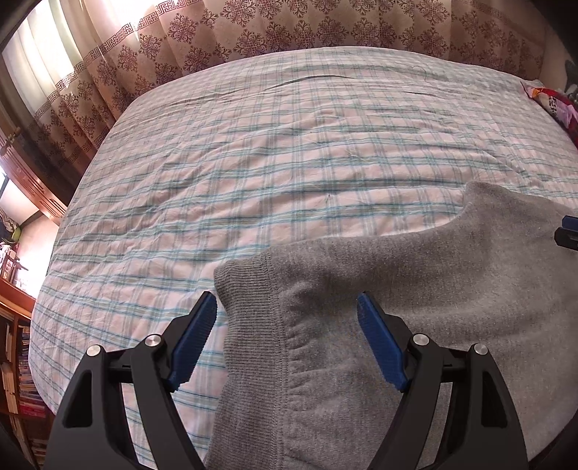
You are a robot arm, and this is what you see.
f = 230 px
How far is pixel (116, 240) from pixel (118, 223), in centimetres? 2.8 centimetres
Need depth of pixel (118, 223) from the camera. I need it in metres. 0.252 metres
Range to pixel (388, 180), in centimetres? 21.8 centimetres
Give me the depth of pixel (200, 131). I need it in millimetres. 326 millimetres
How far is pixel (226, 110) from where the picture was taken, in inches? 13.6 inches
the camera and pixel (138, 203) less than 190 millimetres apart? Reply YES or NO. NO
